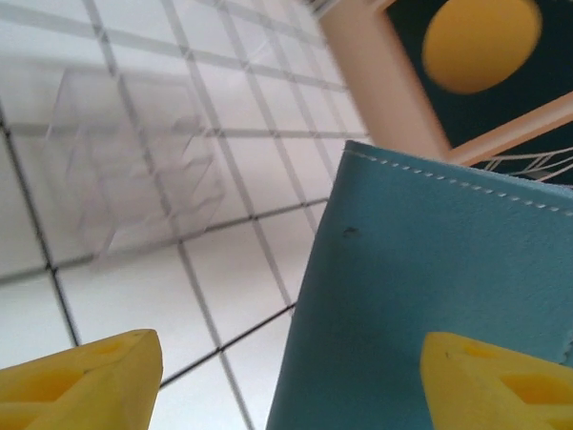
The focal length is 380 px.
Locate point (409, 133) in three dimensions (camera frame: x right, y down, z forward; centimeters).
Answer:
(24.3, -16.0, 74.2)

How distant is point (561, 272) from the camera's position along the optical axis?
89mm

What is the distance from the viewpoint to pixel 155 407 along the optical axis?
0.256 meters

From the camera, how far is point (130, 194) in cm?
30.2

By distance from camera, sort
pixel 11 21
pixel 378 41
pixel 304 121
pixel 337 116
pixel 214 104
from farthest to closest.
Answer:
pixel 378 41 → pixel 337 116 → pixel 304 121 → pixel 214 104 → pixel 11 21

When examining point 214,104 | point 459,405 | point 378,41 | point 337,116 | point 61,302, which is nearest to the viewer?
point 459,405

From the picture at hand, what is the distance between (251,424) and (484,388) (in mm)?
285

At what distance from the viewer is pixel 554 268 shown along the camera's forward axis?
0.291 ft

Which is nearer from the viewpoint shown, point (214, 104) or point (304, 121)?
point (214, 104)

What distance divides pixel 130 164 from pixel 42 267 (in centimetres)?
10.9

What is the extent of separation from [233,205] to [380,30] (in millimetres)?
565

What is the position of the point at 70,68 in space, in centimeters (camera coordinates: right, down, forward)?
(-17.6, -12.0, 30.3)

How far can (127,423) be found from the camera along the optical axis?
0.077 m

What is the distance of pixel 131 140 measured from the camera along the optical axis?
0.321m

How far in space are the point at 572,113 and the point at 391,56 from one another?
32.7 centimetres

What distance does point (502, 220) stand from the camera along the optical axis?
0.298 feet

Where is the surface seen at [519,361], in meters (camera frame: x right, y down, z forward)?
(0.045, 0.029, 0.073)

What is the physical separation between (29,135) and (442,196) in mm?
280

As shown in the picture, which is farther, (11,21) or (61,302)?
(11,21)

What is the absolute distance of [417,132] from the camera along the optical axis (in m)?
0.734

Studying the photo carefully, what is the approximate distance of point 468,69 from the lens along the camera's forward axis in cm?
67.1

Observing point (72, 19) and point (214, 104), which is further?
point (214, 104)

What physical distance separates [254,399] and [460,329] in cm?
26.4
